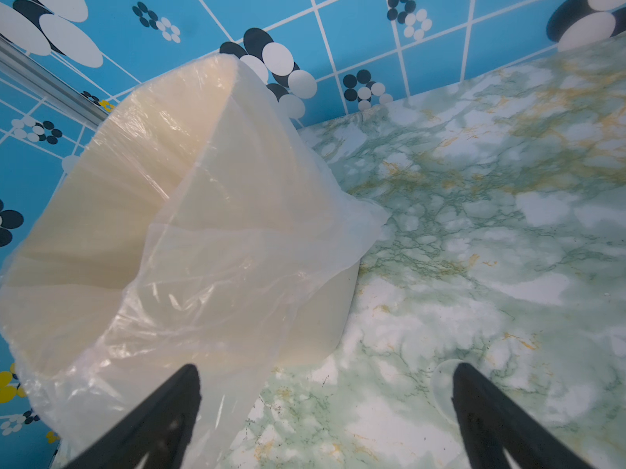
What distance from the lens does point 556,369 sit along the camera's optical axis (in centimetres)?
23.2

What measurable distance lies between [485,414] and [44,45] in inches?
33.03

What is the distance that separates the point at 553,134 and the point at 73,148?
2.982 feet

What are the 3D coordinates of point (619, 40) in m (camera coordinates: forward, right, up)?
(0.319, 0.394, 0.233)

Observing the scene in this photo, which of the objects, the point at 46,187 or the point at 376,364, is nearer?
the point at 376,364

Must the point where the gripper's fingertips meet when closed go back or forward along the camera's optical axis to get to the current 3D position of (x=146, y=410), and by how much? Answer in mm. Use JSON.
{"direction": "back", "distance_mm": 26}

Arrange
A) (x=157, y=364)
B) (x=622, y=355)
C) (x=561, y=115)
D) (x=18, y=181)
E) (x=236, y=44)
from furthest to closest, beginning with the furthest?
(x=18, y=181) > (x=236, y=44) > (x=561, y=115) > (x=622, y=355) > (x=157, y=364)

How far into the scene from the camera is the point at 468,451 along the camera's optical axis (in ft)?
0.273

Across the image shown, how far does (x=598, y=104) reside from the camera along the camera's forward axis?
30.0 centimetres

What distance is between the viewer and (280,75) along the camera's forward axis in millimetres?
483

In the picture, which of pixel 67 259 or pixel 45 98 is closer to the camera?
pixel 67 259

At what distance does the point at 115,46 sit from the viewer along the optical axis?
49.8cm

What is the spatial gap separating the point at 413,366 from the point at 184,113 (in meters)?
0.339

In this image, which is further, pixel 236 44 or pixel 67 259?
pixel 236 44

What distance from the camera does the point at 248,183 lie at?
0.155m

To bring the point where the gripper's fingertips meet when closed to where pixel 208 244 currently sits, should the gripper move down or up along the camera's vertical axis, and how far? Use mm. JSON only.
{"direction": "up", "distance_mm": 44}

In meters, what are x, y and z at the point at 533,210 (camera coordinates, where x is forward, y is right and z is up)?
(0.288, 0.248, 0.025)

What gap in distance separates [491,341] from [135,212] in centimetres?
39.7

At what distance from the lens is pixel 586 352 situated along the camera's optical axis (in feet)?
0.747

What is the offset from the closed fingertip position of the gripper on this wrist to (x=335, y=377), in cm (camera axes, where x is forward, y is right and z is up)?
(22.1, 2.5, -11.2)

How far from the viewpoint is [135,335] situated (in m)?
0.118

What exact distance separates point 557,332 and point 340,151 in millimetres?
366

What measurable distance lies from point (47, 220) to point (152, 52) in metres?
0.399

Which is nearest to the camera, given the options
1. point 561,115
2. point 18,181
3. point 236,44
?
point 561,115

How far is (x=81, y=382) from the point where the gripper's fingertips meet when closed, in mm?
104

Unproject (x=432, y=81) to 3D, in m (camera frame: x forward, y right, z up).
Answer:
(0.437, 0.204, 0.243)

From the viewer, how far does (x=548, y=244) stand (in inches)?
10.62
